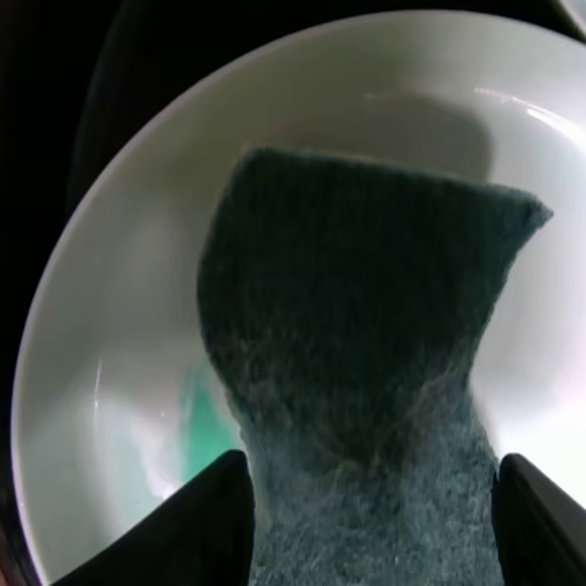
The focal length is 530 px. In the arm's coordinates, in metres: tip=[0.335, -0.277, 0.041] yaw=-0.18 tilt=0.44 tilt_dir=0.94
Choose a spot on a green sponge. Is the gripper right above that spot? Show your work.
Green sponge: at (360, 253)
Spot straight below the gripper: (352, 446)
Error right in the image ≈ 0.002 m
Error up in the image ≈ 0.042 m
Image right, in the arm's axes = (cos(yaw), sin(yaw)) = (cos(-0.18), sin(-0.18)) = (0.984, -0.179)
Image up, in the arm's axes = (-sin(yaw), cos(yaw)) = (0.179, 0.984)
Move = error right · image right + error up · image up = 0.002 · (0.984, -0.179) + 0.042 · (0.179, 0.984) = (0.009, 0.041) m
New position = tip + move = (0.335, -0.277) + (0.009, 0.041) = (0.344, -0.236) m
Distance to move = √(0.009² + 0.041²) = 0.042 m
Lined up (within 0.02 m)? 0.042 ≥ 0.02, so no
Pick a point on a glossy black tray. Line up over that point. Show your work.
Glossy black tray: at (74, 67)
Spot straight below the gripper: (352, 446)
Error right in the image ≈ -0.058 m
Error up in the image ≈ 0.081 m
Image right, in the arm's axes = (cos(yaw), sin(yaw)) = (cos(-0.18), sin(-0.18)) = (0.984, -0.179)
Image up, in the arm's axes = (-sin(yaw), cos(yaw)) = (0.179, 0.984)
Move = error right · image right + error up · image up = -0.058 · (0.984, -0.179) + 0.081 · (0.179, 0.984) = (-0.043, 0.090) m
New position = tip + move = (0.335, -0.277) + (-0.043, 0.090) = (0.292, -0.187) m
Distance to move = √((-0.043)² + 0.090²) = 0.100 m
Lined up before the move (within 0.02 m)? 0.100 ≥ 0.02, so no
